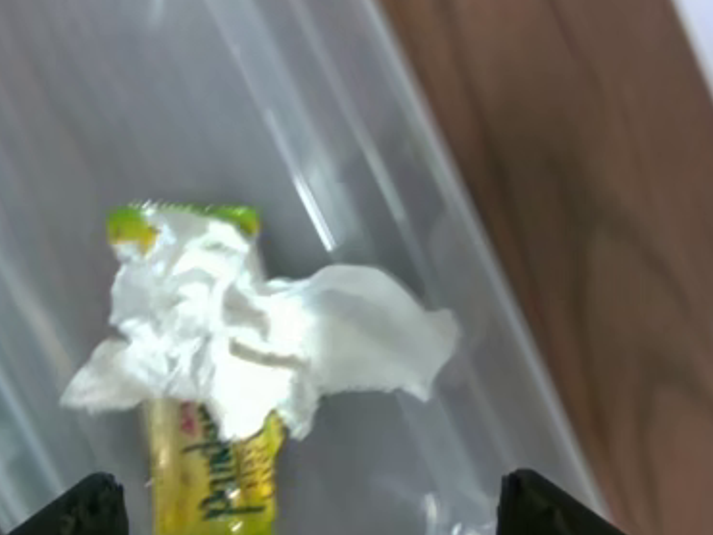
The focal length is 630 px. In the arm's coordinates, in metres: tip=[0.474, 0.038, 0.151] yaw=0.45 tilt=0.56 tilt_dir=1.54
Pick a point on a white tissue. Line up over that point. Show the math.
White tissue: at (245, 343)
Where the gripper would land: (203, 396)
Offset right in the image: about 0.013 m
Offset up in the image: about 0.018 m
Image right, in the arm's axes = (cos(yaw), sin(yaw)) = (cos(0.45), sin(0.45)) = (0.900, 0.435)
Image up, in the arm's axes = (-sin(yaw), cos(yaw)) = (-0.435, 0.900)
Move = offset right * image right + offset up * image up = 0.013 * (0.900, 0.435) + 0.018 * (-0.435, 0.900) = (0.004, 0.022) m
Target = tip + move = (0.474, 0.038) + (0.004, 0.022) = (0.478, 0.060) m
Distance to move = sqrt(0.004^2 + 0.022^2) = 0.022 m
Lined up already (within 0.02 m)? 0.022 >= 0.02, so no
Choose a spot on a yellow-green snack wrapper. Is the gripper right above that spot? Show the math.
Yellow-green snack wrapper: at (214, 476)
Where the gripper would land: (203, 396)
Offset right in the image: about 0.006 m
Offset up in the image: about -0.031 m
Image right, in the arm's axes = (cos(yaw), sin(yaw)) = (cos(0.45), sin(0.45)) = (0.900, 0.435)
Image up, in the arm's axes = (-sin(yaw), cos(yaw)) = (-0.435, 0.900)
Move = offset right * image right + offset up * image up = 0.006 * (0.900, 0.435) + (-0.031) * (-0.435, 0.900) = (0.019, -0.025) m
Target = tip + move = (0.474, 0.038) + (0.019, -0.025) = (0.493, 0.013) m
Distance to move = sqrt(0.019^2 + (-0.025)^2) = 0.031 m
Lined up (within 0.02 m)? 0.031 >= 0.02, so no
